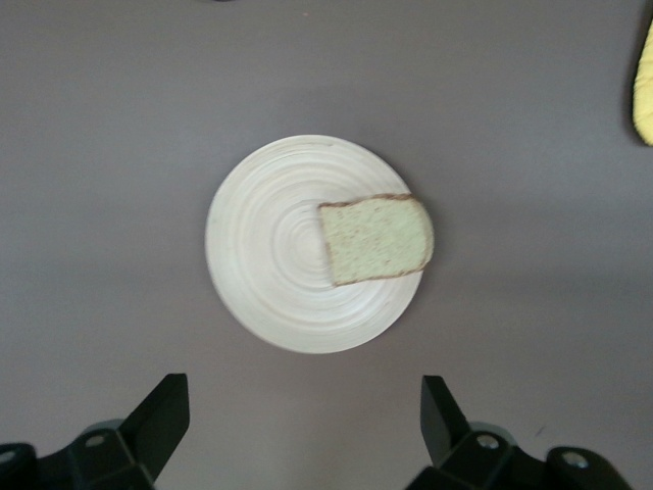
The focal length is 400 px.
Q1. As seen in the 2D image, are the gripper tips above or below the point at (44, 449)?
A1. Above.

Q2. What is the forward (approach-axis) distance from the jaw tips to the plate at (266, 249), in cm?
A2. 41.7 cm.

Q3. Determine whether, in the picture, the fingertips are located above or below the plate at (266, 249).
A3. Below.

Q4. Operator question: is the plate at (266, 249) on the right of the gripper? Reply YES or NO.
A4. NO.

